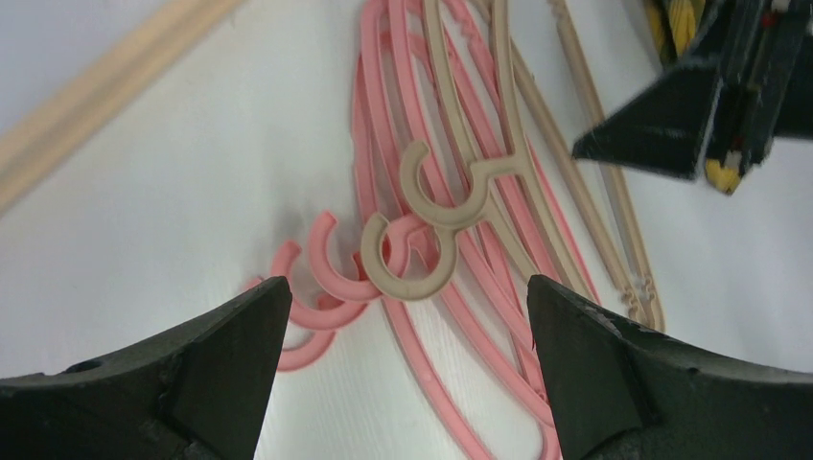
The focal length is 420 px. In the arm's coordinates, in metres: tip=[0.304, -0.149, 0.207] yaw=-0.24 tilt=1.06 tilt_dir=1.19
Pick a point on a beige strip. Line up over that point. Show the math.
Beige strip: at (58, 128)
Spot straight below the gripper: (354, 291)
Error right in the image ≈ -0.194 m
Error up in the image ≈ 0.104 m
Image right, in the arm's axes = (cos(yaw), sin(yaw)) = (cos(-0.24), sin(-0.24)) = (0.971, -0.238)
Image up, in the arm's axes = (-sin(yaw), cos(yaw)) = (0.238, 0.971)
Move = error right * image right + error up * image up = -0.194 * (0.971, -0.238) + 0.104 * (0.238, 0.971) = (-0.164, 0.147) m
Goal = tip + move = (0.304, -0.149) + (-0.164, 0.147) = (0.140, -0.002) m
Distance to move = sqrt((-0.164)^2 + 0.147^2) = 0.220 m
Lined up before the move (within 0.02 m)? 0.220 >= 0.02, so no
